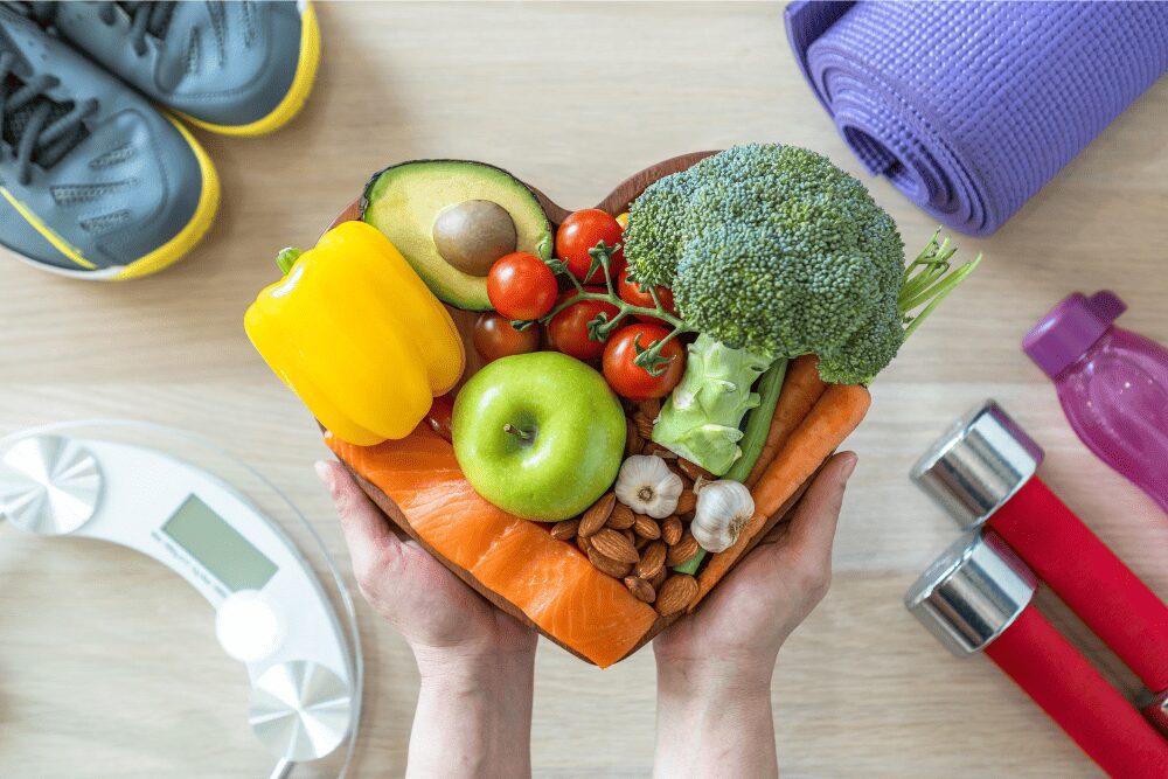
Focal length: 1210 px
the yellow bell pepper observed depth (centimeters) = 51
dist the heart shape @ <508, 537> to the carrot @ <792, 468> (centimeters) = 13
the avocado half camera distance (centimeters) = 53
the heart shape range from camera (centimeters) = 53
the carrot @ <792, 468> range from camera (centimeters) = 53
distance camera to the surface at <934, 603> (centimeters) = 60
